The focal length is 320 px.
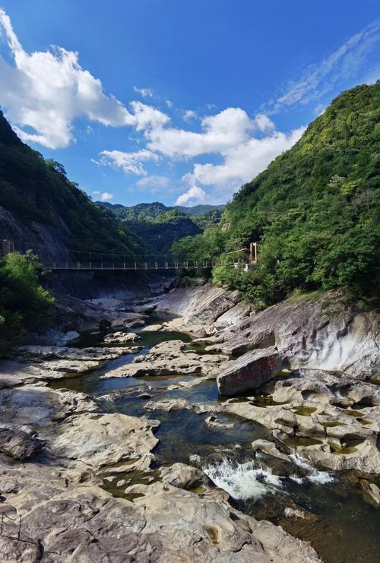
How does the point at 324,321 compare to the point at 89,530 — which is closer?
the point at 89,530

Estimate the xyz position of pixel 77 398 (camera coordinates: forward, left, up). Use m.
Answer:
(12.76, 4.49, -4.69)

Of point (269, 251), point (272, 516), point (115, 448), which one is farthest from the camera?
point (269, 251)

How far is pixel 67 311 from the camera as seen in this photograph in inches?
1159

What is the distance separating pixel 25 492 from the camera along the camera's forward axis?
6.71 m

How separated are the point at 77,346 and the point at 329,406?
1857 centimetres

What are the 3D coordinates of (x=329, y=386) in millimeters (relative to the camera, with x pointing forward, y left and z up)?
(12703, -5559, -4181)

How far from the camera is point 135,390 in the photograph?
1440 centimetres

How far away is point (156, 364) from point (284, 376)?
23.1 feet

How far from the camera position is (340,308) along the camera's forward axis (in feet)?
55.3

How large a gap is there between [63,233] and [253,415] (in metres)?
49.6

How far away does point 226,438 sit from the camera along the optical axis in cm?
1021

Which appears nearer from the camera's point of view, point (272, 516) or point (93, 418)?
point (272, 516)

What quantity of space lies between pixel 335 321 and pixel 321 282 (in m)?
3.64

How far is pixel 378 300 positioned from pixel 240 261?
18.2m

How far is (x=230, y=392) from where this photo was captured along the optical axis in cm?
1355

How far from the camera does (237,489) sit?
7891 millimetres

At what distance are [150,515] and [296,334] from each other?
12881 mm

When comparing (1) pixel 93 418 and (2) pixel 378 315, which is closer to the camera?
(1) pixel 93 418

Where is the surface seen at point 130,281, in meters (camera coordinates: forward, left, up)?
(65.19, 12.20, 0.00)

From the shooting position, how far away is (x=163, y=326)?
3027 cm

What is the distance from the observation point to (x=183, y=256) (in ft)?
156

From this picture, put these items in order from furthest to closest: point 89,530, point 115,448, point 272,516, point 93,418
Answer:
point 93,418 > point 115,448 > point 272,516 > point 89,530
